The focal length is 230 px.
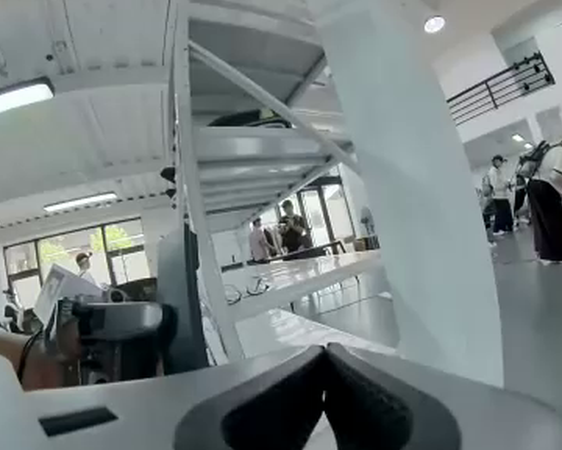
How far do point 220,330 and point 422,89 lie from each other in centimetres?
74.3

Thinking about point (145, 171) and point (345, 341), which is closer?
point (345, 341)

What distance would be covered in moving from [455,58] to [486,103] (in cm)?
133.4

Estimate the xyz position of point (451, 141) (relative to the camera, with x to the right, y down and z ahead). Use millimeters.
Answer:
(437, -227, 495)

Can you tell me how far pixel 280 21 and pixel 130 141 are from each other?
2921 mm

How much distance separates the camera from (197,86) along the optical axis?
37.51 inches

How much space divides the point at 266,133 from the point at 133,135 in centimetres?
292.3

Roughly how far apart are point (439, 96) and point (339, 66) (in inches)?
12.16

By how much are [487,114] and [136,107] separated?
20.081 ft

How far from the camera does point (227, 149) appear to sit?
689 mm

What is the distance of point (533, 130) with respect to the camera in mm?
2813

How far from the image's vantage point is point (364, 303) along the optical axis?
8.222 ft

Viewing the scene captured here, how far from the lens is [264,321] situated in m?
1.658

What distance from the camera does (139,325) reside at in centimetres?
19.4

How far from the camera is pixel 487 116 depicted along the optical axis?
357.2 centimetres

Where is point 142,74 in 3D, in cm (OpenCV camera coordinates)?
(-123.7, -127.1, 177.5)

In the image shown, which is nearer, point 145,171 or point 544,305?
point 544,305

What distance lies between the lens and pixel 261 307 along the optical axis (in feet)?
1.723

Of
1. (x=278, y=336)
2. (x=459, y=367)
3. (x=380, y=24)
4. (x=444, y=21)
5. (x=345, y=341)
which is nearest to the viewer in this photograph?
(x=459, y=367)

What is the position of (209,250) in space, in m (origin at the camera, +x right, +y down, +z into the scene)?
(-0.142, 0.051, 0.474)

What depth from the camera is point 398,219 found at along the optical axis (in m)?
0.541

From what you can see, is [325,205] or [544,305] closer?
[544,305]

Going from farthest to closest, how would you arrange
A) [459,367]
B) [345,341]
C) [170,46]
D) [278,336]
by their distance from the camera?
[170,46]
[278,336]
[345,341]
[459,367]
